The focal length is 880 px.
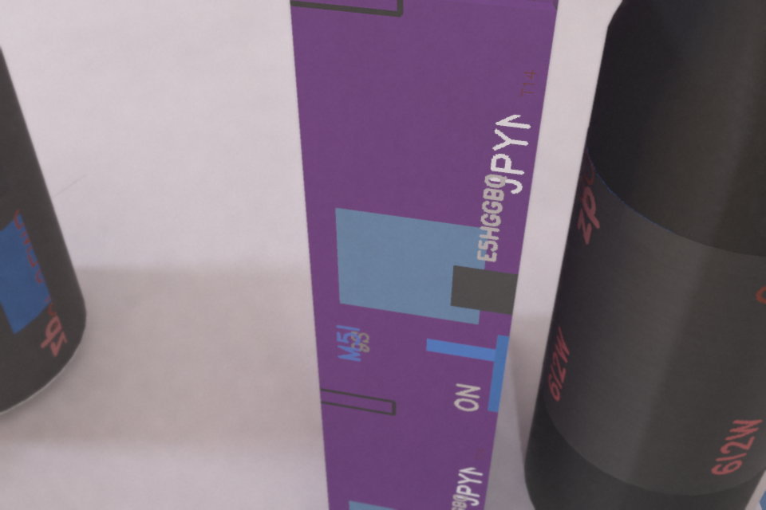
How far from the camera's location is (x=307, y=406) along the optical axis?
0.27 meters

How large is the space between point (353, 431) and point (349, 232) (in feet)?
0.20

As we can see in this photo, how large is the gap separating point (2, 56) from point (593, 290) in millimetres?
162

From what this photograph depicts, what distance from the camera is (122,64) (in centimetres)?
42.0

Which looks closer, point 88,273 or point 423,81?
point 423,81

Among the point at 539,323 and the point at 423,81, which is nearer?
the point at 423,81

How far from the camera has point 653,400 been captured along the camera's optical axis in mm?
185

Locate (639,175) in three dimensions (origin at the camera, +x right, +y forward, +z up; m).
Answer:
(0.046, 0.157, 0.014)

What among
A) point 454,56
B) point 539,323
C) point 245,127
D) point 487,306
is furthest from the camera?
point 245,127

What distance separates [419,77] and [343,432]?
3.77 inches

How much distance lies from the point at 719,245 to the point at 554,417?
0.253ft

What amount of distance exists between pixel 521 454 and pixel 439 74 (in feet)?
0.51

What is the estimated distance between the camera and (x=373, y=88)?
0.449 feet

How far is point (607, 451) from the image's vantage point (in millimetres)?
203

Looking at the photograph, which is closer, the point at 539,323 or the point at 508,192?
the point at 508,192

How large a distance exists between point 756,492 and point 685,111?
0.495 ft

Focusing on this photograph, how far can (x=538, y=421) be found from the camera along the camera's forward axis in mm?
231

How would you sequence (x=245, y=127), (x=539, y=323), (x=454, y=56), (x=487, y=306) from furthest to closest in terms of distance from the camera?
(x=245, y=127)
(x=539, y=323)
(x=487, y=306)
(x=454, y=56)

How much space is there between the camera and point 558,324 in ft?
0.67

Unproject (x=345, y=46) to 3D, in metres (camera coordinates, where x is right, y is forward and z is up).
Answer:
(-0.006, 0.133, 0.031)

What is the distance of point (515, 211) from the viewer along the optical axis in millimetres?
147

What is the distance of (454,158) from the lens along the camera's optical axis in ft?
0.47

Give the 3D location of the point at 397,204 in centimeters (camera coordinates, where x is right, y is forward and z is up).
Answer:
(0.3, 15.2, 0.9)
